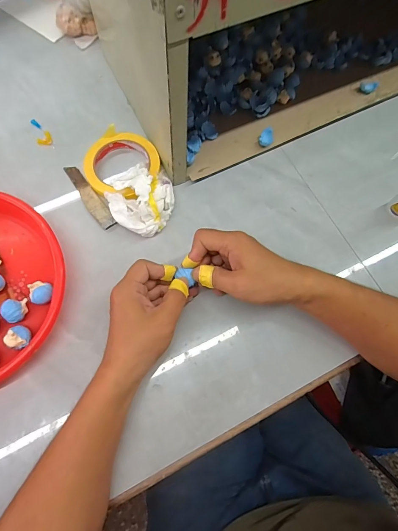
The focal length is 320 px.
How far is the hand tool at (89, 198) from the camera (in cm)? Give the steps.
Edge pixels: (73, 166), (110, 227)
True size across the line of sight ≈ 10.1 cm
Apparent size = sqrt((110 - 73)^2 + (227 - 166)^2) = 71 px
Distance = focal length * true size / apparent size = 320 * 10.1 / 71 = 45.5 cm
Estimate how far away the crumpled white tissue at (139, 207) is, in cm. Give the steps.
Edge pixels: (141, 163), (141, 236)
True size across the line of sight ≈ 10.0 cm
Apparent size = 236 - 163 = 73 px
Distance = focal length * true size / apparent size = 320 * 10.0 / 73 = 43.8 cm
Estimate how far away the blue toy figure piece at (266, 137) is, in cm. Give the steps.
Edge pixels: (266, 128), (266, 147)
True size across the line of sight ≈ 2.9 cm
Apparent size = 147 - 128 = 19 px
Distance = focal length * true size / apparent size = 320 * 2.9 / 19 = 48.8 cm
